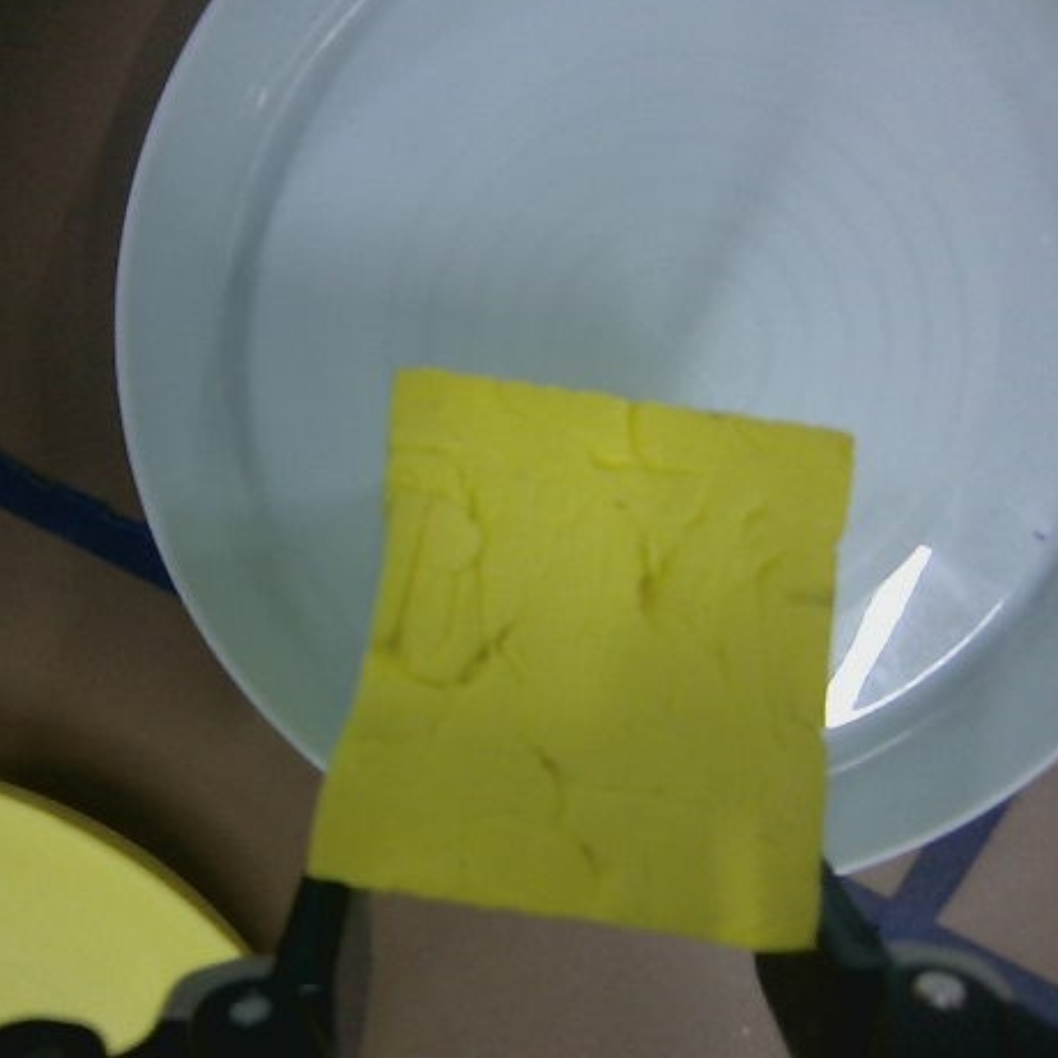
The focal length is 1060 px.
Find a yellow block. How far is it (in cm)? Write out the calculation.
Location: (583, 737)
Endpoints: (559, 913), (637, 404)
Apparent size = sqrt((637 - 559)^2 + (913 - 404)^2) = 515 px
Physical size: about 5.6 cm
Distance = focal length * physical size / apparent size = 1060 * 5.6 / 515 = 11.5 cm
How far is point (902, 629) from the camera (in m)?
0.193
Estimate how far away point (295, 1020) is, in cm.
10.9
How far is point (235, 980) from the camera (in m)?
0.115
